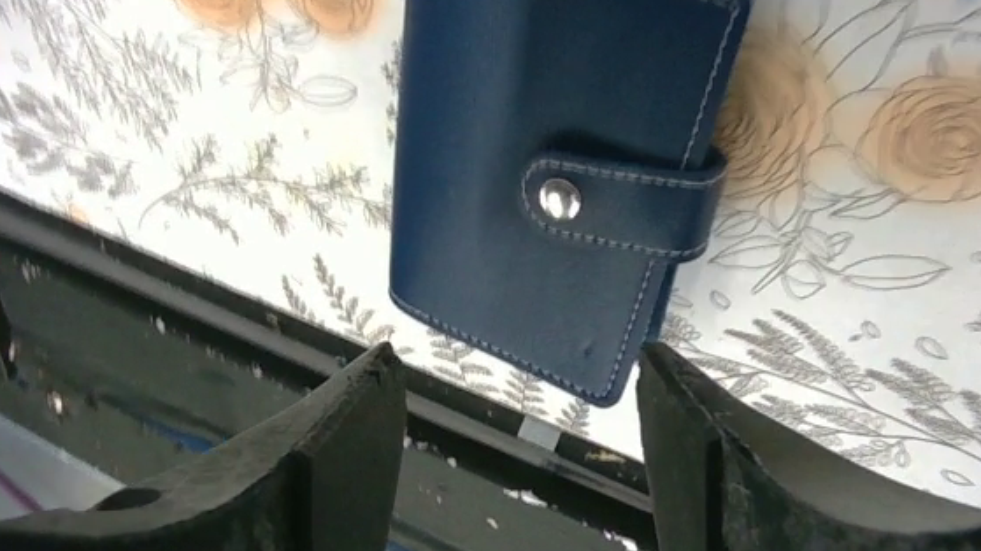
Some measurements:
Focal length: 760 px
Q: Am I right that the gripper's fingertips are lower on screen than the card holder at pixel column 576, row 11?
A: Yes.
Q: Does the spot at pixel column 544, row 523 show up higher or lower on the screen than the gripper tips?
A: The spot at pixel column 544, row 523 is lower in the photo.
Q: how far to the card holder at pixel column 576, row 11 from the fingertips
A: That's about 3 in.
